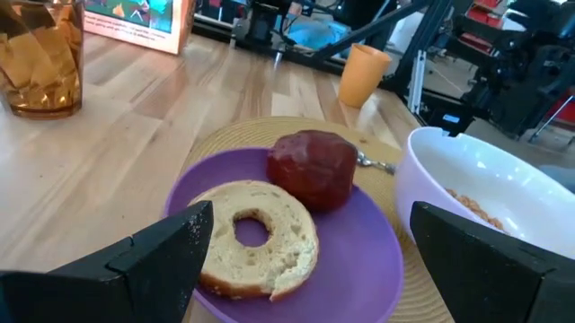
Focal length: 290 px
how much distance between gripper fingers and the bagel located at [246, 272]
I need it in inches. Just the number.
4.1

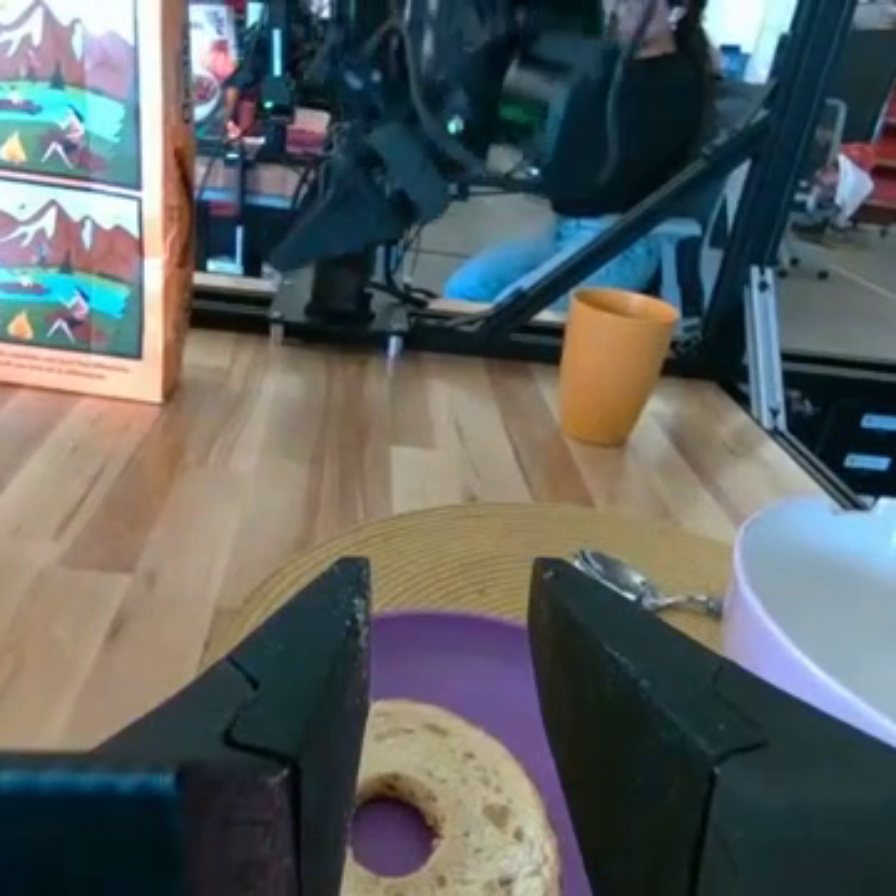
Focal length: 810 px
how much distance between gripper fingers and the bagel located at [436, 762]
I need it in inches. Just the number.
7.5

